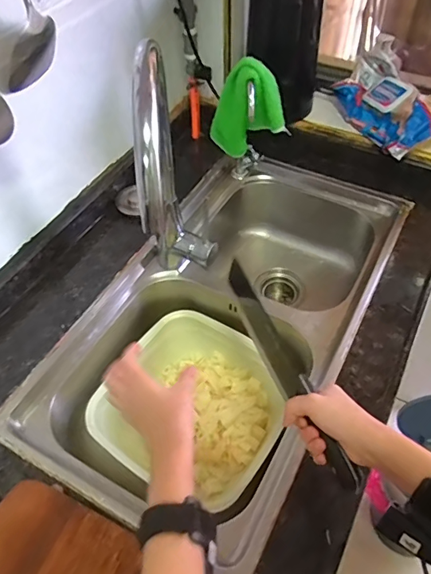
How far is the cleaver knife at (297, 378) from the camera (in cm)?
55.5
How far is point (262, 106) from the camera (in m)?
0.78
